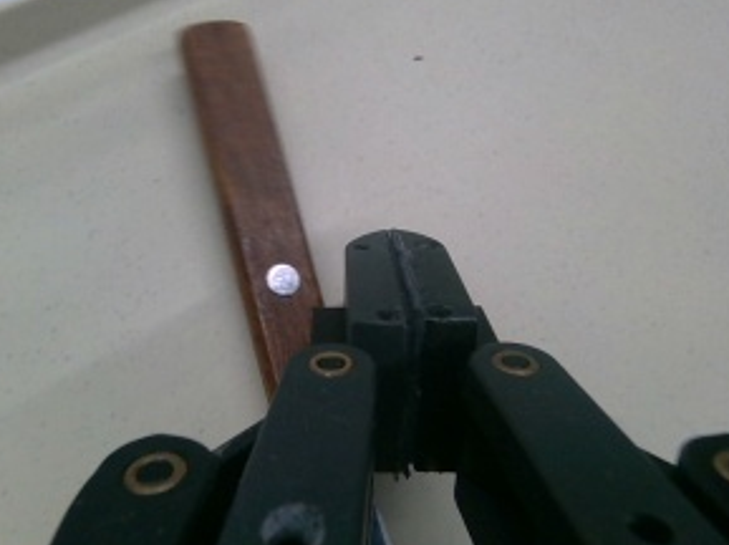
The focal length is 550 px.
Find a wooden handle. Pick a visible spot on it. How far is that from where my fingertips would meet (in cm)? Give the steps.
Where the fingertips would meet: pixel (381, 280), depth ≈ 11.2 cm
Wooden handle: pixel (245, 157), depth ≈ 11.3 cm
Forward = object depth - fingertip depth = 11.3 - 11.2 = 0.1 cm
Right of the fingertips ≈ -2.8 cm
Down from the fingertips ≈ -2.5 cm
Total distance = √(forward² + right² + down²) = √(0.1² + (-2.8)² + (-2.5)²) = 3.8 cm
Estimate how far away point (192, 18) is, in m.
0.13
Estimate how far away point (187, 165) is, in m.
0.12
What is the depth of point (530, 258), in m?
0.13
